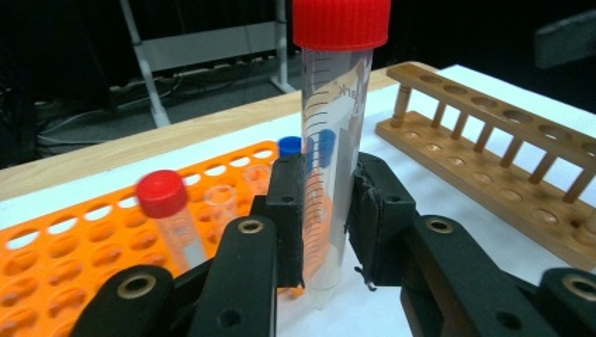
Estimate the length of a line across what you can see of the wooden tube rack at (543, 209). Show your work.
True size ~ 8.8 cm
Edges: (472, 197), (528, 113)
Size in the image = sqrt((528 - 472)**2 + (197 - 113)**2) = 101 px
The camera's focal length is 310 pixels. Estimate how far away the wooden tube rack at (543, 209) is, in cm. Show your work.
Distance from the camera = focal length * true size / size in the image = 310 * 8.8 / 101 = 27.0 cm
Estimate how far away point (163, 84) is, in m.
1.928
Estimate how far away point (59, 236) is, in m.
0.203
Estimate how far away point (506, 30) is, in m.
0.932
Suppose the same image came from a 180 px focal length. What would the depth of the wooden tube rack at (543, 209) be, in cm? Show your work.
Distance from the camera = focal length * true size / size in the image = 180 * 8.8 / 101 = 15.7 cm
